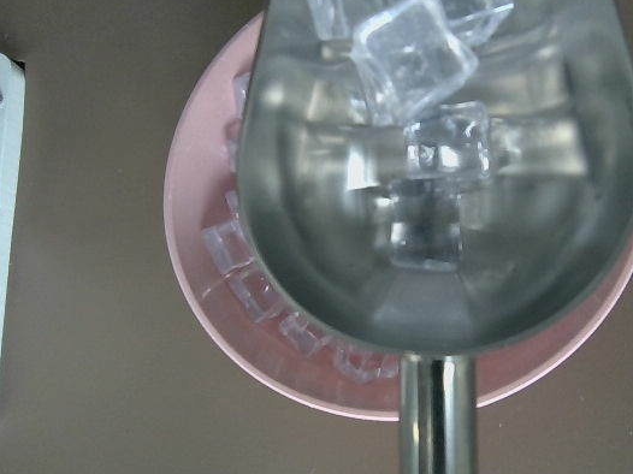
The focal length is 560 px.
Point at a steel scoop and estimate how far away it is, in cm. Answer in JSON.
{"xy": [545, 226], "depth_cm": 12.8}
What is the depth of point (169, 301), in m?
0.329
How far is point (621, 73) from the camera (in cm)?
13.3
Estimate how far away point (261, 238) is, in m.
0.130
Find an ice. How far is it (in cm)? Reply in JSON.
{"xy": [412, 61], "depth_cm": 14.2}
